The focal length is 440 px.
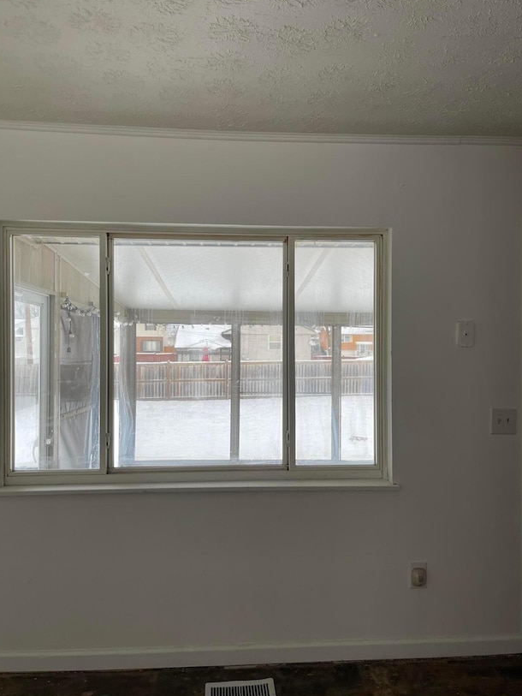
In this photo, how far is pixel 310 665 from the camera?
211 centimetres

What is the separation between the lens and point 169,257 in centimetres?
225

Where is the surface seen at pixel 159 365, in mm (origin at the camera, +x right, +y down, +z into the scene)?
(-521, 88, 2249)

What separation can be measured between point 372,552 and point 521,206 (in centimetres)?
190

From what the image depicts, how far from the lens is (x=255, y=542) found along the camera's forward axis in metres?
2.16

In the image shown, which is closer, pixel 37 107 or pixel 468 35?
pixel 468 35

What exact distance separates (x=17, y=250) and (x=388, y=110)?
189cm

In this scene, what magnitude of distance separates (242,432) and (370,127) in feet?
5.32

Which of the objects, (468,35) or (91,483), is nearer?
(468,35)

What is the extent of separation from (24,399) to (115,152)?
4.26ft

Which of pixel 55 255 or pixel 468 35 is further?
pixel 55 255

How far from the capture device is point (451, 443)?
7.25ft

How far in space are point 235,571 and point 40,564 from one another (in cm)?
93

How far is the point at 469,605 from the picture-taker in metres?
2.20

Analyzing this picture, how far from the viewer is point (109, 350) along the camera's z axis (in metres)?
2.21

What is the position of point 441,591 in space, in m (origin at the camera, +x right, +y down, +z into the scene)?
(0.91, 1.23, 2.20)

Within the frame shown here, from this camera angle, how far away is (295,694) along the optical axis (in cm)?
193

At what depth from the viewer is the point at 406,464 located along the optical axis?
220 cm

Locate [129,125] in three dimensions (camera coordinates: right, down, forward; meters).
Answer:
(-0.63, -1.06, 2.08)

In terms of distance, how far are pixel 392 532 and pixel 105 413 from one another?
1.56 metres

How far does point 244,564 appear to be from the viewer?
2.16 m
